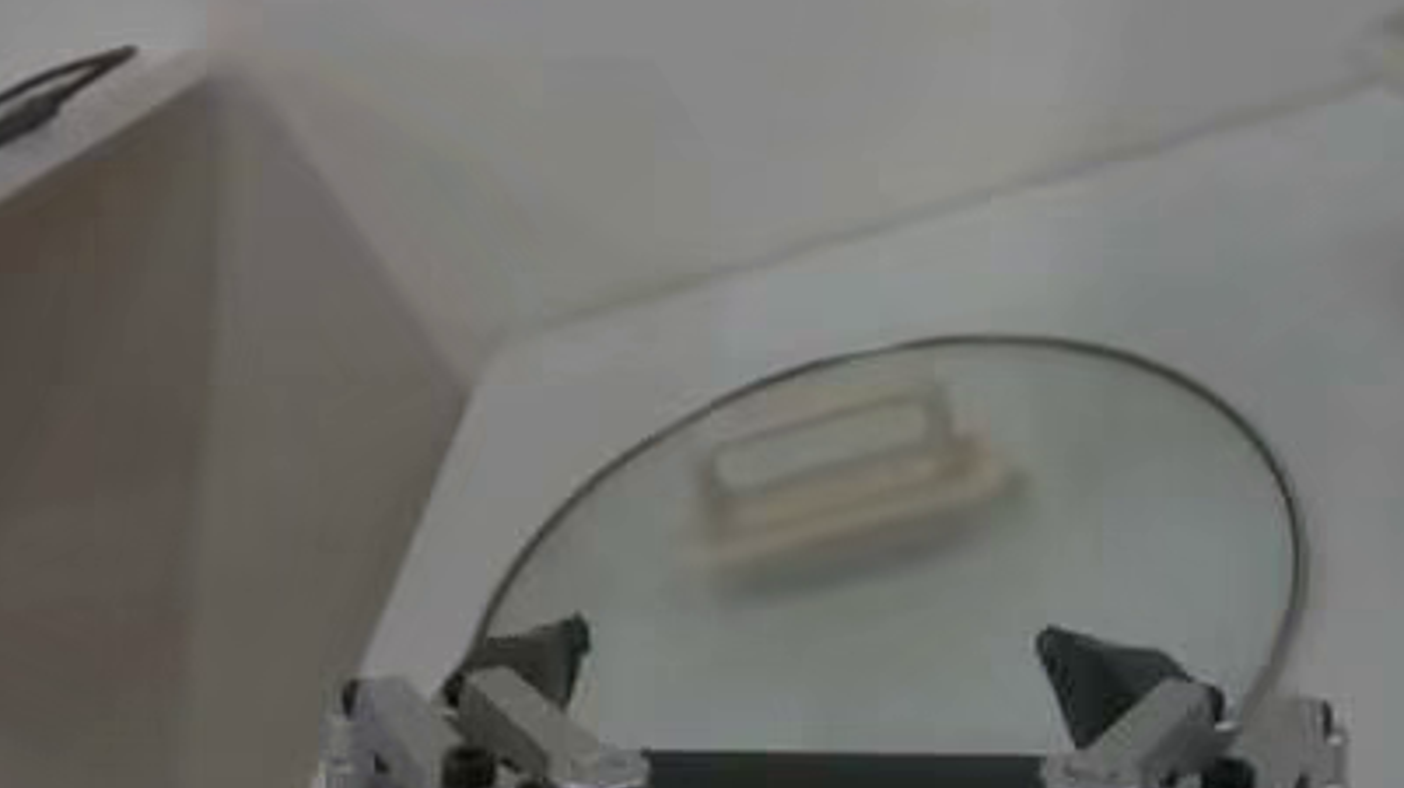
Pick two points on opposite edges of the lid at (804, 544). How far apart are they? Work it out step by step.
Actual span ≈ 27.5 cm
Opposite edges: (530, 544), (1300, 544)
Span in the image = 1300 - 530 = 770 px
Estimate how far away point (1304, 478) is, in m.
0.36
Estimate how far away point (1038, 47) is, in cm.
59.2
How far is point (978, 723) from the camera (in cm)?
32.0
